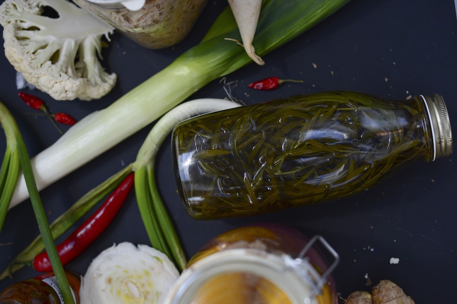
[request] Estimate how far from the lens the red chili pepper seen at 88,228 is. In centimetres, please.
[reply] 50.6
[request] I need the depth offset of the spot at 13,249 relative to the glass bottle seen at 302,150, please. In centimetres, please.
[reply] 9.1
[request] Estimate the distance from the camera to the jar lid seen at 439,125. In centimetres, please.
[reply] 42.1
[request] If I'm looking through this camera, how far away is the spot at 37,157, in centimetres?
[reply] 50.8
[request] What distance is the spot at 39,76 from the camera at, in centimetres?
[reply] 48.1
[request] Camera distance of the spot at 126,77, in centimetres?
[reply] 51.9
